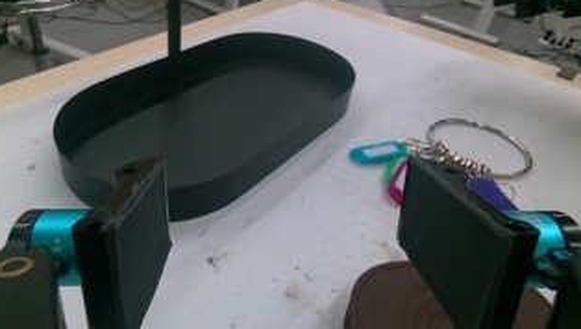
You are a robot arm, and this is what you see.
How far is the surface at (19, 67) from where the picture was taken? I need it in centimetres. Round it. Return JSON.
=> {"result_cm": 158}
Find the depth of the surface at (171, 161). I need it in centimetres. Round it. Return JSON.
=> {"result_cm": 30}
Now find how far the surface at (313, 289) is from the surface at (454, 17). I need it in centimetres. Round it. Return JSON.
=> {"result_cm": 300}
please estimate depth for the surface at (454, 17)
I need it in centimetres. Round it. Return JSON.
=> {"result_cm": 283}
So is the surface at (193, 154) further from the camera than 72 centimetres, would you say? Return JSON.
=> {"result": false}
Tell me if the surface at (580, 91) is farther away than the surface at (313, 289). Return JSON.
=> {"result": true}
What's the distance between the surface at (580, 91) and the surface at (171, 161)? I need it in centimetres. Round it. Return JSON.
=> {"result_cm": 50}
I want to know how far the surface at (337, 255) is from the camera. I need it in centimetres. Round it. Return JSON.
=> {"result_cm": 25}
